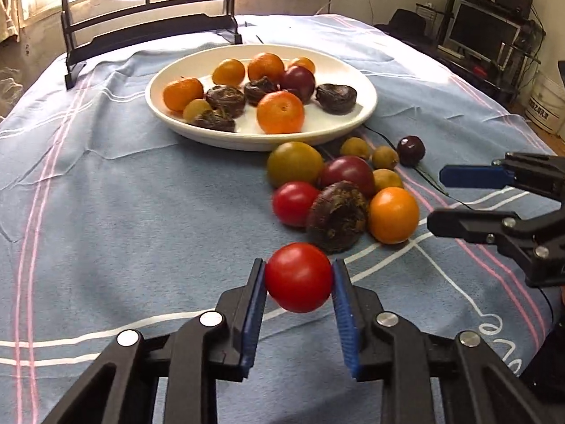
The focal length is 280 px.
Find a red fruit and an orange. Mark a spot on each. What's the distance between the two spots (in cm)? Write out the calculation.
Red fruit: pixel (351, 169), depth: about 18.7 cm
Orange: pixel (394, 213), depth: about 16.7 cm
Gap across the image: about 3.8 cm
Depth gap = 18.7 - 16.7 = 2.0 cm
Total distance = sqrt(gap across the image^2 + depth gap^2) = sqrt(3.8^2 + 2.0^2) = 4.3 cm
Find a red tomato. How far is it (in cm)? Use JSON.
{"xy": [299, 276], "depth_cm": 10.6}
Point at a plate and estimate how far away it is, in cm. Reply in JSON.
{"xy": [235, 140], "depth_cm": 19.9}
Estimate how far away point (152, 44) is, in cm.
46.5
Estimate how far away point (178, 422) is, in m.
0.039
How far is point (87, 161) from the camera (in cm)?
20.4
